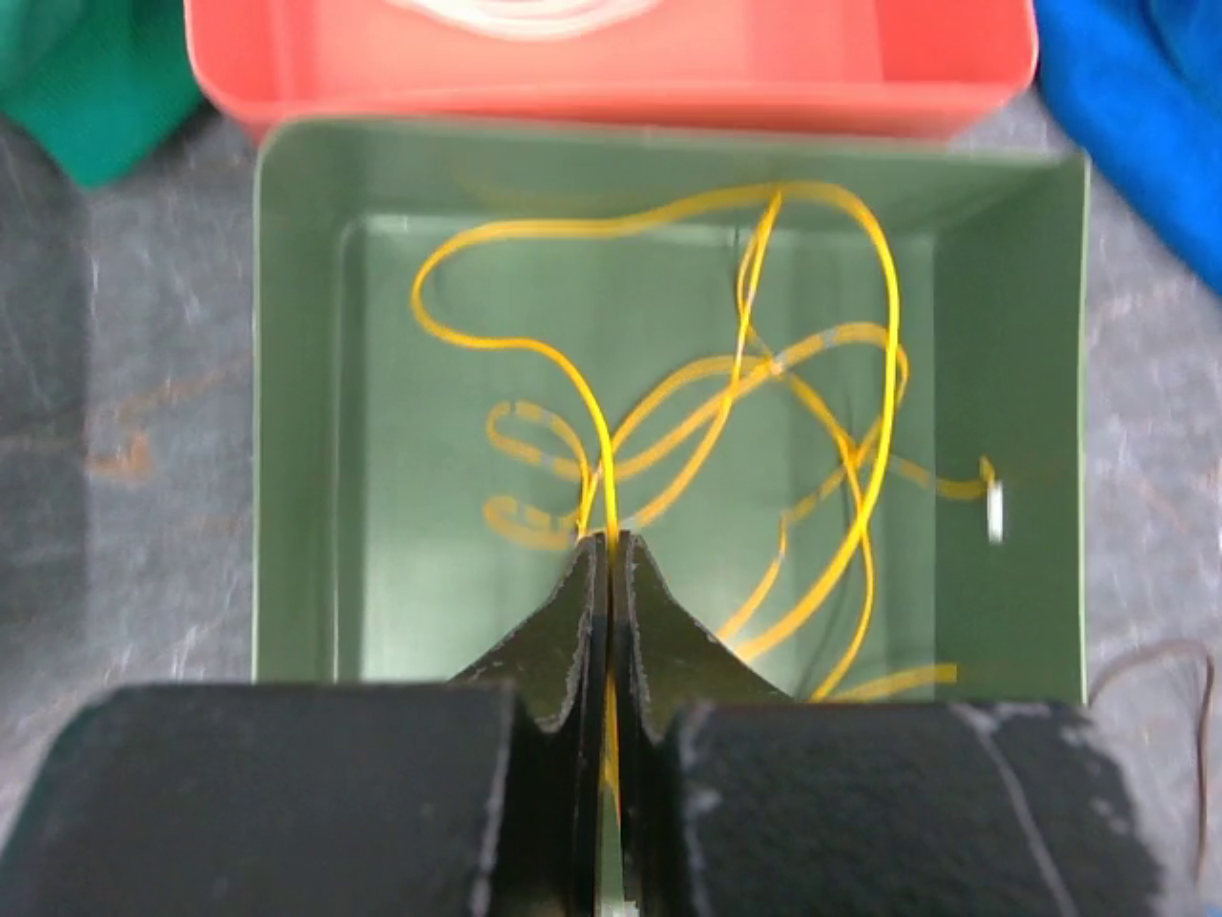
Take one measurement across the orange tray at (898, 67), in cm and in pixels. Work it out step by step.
Physical size ~ 19.5 cm
Edges: (195, 68), (1032, 68)
Apparent size = 1032 - 195 = 837 px
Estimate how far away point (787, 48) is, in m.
0.241
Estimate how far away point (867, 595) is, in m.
0.240
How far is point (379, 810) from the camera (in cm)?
3.0
